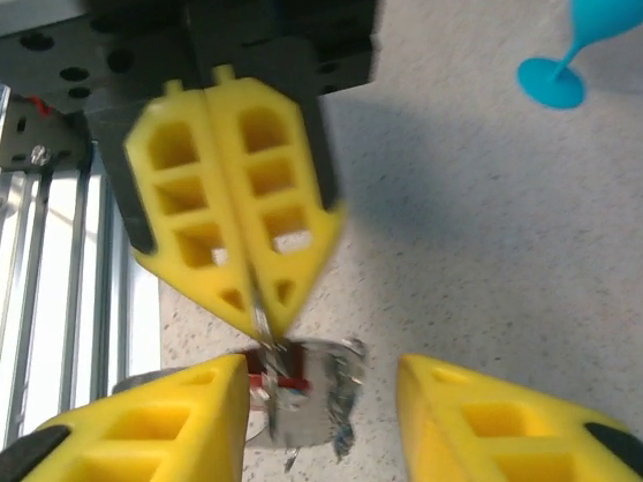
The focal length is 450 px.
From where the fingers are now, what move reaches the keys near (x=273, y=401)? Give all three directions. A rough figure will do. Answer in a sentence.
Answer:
The three-part move needed to put the fingertips on the keys near (x=273, y=401) is 1 cm left, 2 cm down and 1 cm forward.
